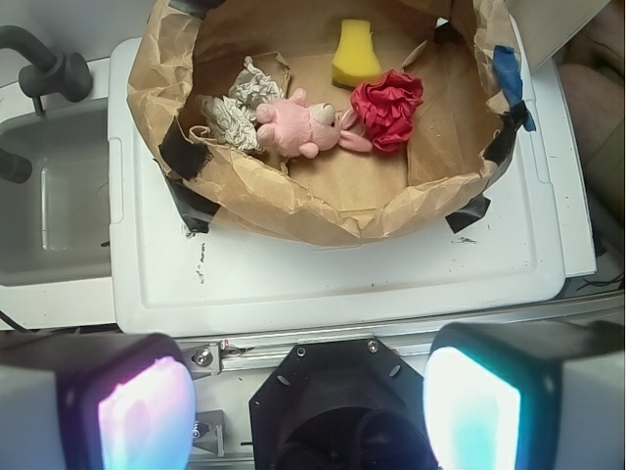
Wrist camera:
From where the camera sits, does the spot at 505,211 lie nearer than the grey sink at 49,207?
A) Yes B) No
A)
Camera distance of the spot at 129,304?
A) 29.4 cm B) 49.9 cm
A)
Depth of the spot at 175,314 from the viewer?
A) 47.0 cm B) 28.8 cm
B)
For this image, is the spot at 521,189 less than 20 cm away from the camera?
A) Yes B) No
B)
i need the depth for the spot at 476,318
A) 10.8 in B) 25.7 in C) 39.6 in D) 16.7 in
A)
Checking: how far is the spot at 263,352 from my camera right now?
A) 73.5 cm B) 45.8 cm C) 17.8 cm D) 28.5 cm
D)
